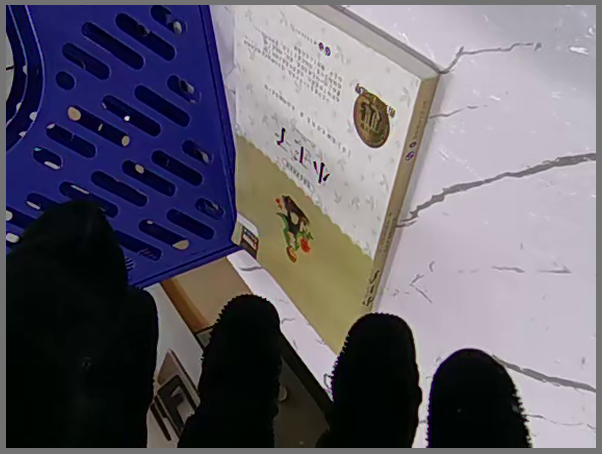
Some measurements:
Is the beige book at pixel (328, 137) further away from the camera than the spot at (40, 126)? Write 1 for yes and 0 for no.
0
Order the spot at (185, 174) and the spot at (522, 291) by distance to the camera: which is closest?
the spot at (522, 291)
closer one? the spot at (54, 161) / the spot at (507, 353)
the spot at (507, 353)
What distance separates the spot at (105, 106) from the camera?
~0.393 metres
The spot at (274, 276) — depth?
~0.435 metres
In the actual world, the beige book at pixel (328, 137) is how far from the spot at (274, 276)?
~0.149 metres
